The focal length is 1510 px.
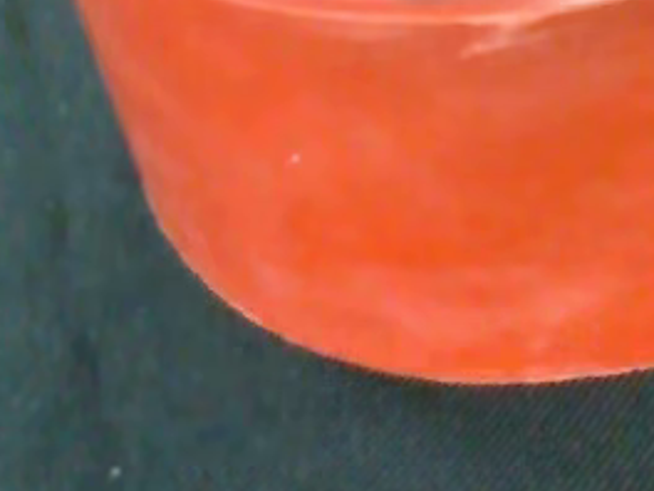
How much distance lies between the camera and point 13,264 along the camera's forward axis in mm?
169

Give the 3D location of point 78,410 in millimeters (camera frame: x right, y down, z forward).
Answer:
(-25, 17, 155)

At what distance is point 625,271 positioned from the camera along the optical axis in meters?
0.135

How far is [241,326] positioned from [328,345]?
11mm

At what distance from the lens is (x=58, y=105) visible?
18.5 cm

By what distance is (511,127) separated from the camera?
0.120m

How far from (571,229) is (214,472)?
0.141 feet

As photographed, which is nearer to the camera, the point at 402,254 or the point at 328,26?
the point at 328,26

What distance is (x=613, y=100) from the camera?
11.8 cm

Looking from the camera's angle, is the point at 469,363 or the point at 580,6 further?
the point at 469,363

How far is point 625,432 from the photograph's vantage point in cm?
14.3

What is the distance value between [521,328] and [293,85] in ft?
0.115

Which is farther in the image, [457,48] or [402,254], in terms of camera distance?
[402,254]

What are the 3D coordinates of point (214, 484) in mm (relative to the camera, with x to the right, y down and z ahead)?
(-11, 23, 147)

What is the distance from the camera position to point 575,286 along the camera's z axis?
13.6 centimetres

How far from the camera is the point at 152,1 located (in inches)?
4.91

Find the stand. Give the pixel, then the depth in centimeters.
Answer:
(571, 137), 12.1 centimeters

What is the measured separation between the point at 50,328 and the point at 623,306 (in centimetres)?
6.1
